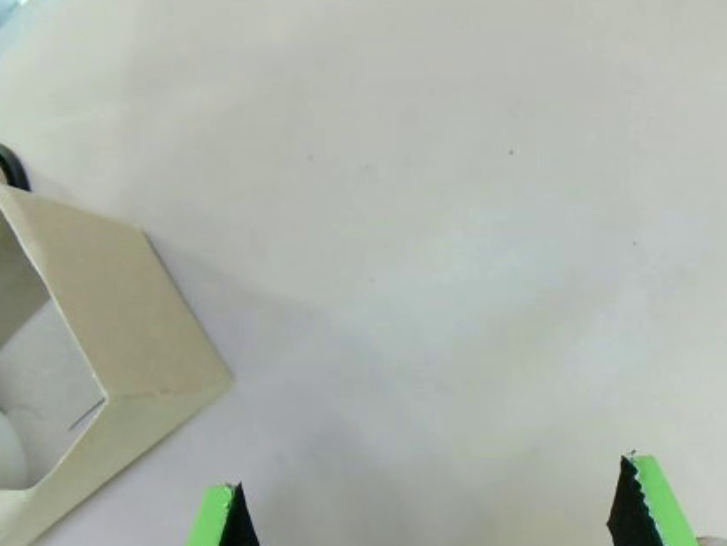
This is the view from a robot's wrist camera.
What distance is the carrier seen at 49,341 from the camera at in millimetres? Use a full sentence.
=> The distance from the camera to the carrier seen at 49,341 is 270 millimeters.
How far from the camera would you say the point at 496,348 is in millimetres? Use a full sentence.
=> The point at 496,348 appears at a camera distance of 233 millimeters.
How far is the point at 180,272 located from the carrier seen at 49,341 in millimetres? Use a full sentence.
=> The estimated distance from the carrier seen at 49,341 to the point at 180,272 is 76 millimeters.
how far away is the point at 320,213 from the camera in this shot
In millimetres, please. Use a full sentence.
=> In this image, the depth of the point at 320,213 is roughly 254 millimeters.
The point at 616,331 — depth in millimetres? Use a full sentence.
=> The point at 616,331 is at a depth of 225 millimeters.
How far off is the point at 346,58 from whoever took this picture in millimetres? Use a full sentence.
=> In camera coordinates, the point at 346,58 has a depth of 262 millimeters.
Guess how far the point at 180,272 is from the lens. In millimetres, please. Use a full sentence.
=> The point at 180,272 lies at roughly 262 millimeters from the camera.
